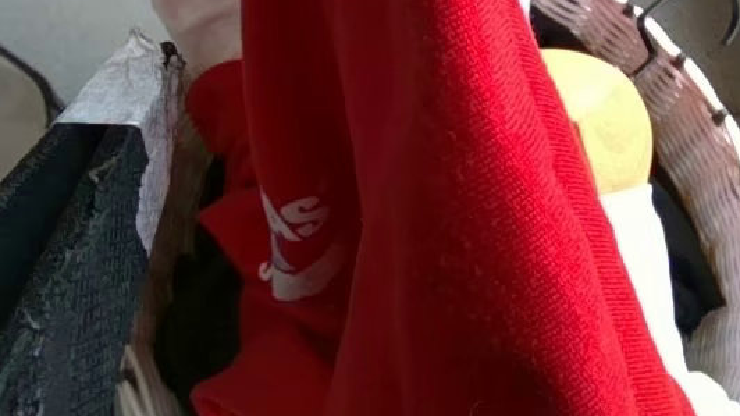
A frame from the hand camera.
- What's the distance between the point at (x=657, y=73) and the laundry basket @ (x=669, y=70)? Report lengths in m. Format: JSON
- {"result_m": 0.009}
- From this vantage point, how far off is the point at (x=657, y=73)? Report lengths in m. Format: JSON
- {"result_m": 0.507}
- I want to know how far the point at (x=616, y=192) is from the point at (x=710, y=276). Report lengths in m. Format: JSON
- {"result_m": 0.098}
